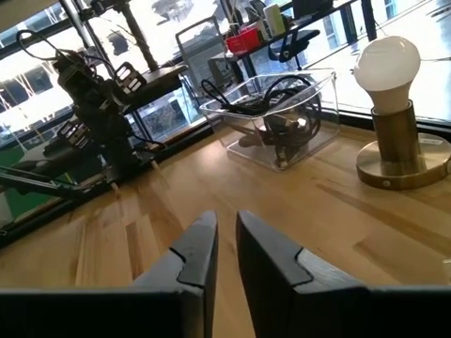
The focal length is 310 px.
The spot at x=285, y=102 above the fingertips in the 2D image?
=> Yes.
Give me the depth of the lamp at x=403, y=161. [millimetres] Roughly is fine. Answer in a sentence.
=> The camera is 339mm from the lamp.
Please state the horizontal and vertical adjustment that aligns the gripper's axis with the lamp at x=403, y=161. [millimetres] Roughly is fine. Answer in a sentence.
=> The gripper should go 216mm right and 54mm down.
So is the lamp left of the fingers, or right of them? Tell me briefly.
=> From what I can see, right.
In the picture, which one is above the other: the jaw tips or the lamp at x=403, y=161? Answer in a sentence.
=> The lamp at x=403, y=161 appears above the jaw tips in the picture.
